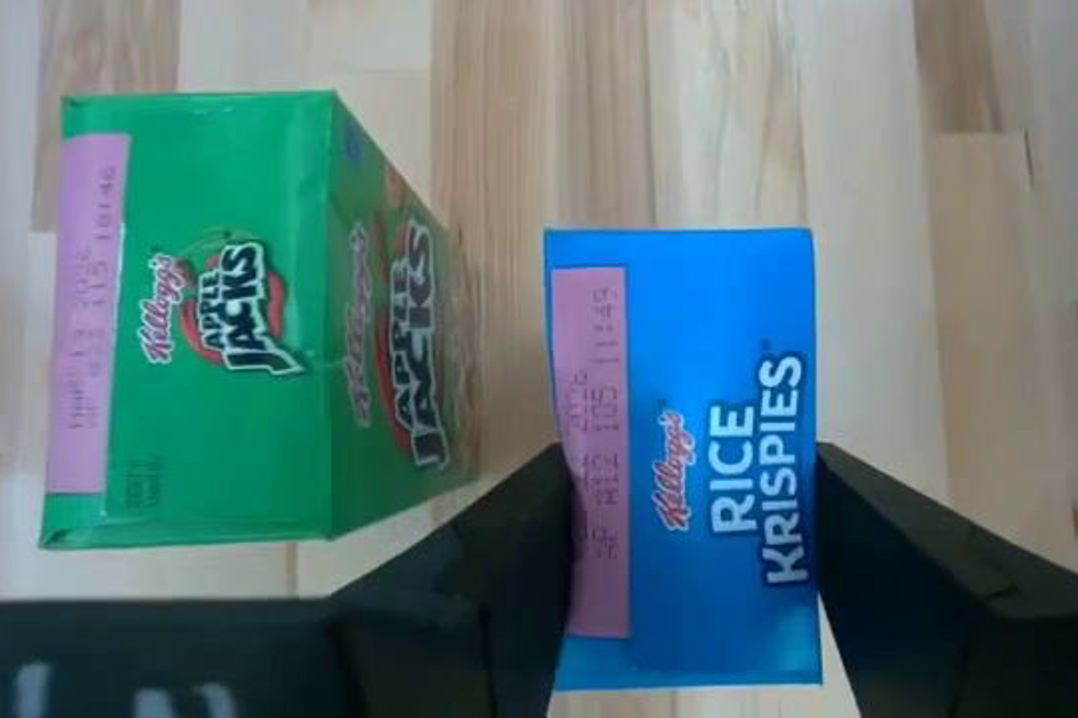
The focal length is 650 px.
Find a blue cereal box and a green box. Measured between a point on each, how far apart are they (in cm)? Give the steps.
Blue cereal box: at (679, 306), depth ≈ 9.7 cm
Green box: at (266, 379), depth ≈ 9.4 cm
Offset in the image plane ≈ 6.2 cm
Depth offset = 9.7 − 9.4 = 0.3 cm
Distance = √(offset in the image plane² + depth offset²) = √(6.2² + 0.3²) = 6.2 cm
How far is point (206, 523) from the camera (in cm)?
9.2
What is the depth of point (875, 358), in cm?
22.4
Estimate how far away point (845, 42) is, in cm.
23.3
